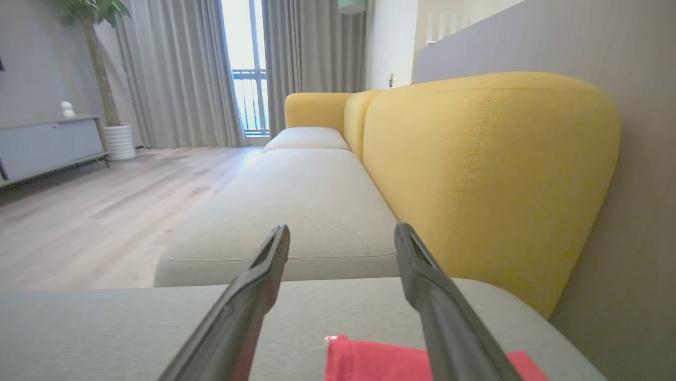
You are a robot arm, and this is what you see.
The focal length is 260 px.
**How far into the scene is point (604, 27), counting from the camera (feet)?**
1.5 feet

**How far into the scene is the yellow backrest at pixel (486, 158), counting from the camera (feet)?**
1.4 feet

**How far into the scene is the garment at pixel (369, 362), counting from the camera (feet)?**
0.7 feet

